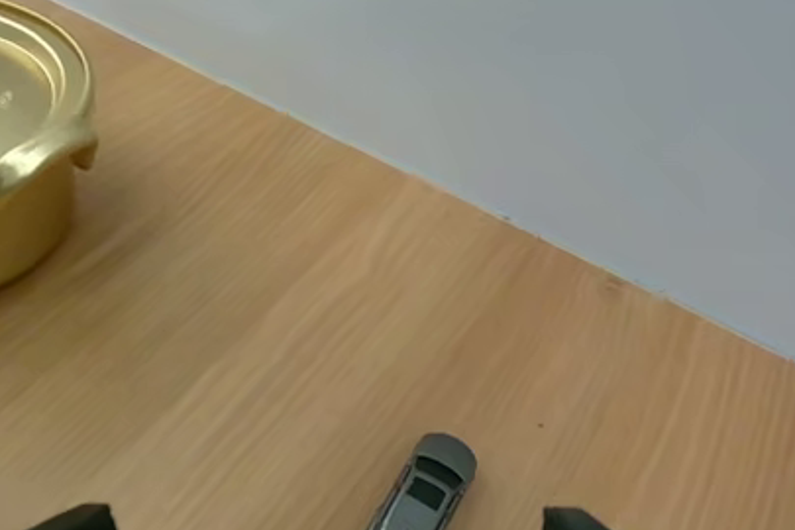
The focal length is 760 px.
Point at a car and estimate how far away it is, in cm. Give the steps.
Position in the image: (415, 515)
Opposite edges: (391, 493), (447, 522)
Apparent span = √((447 - 391)² + (522 - 493)²) = 63 px
Physical span ≈ 2.4 cm
Distance from the camera = focal length · physical span / apparent span = 760 · 2.4 / 63 = 29.0 cm
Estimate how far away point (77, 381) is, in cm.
32.4
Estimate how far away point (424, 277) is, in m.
0.400
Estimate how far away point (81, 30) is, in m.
0.499
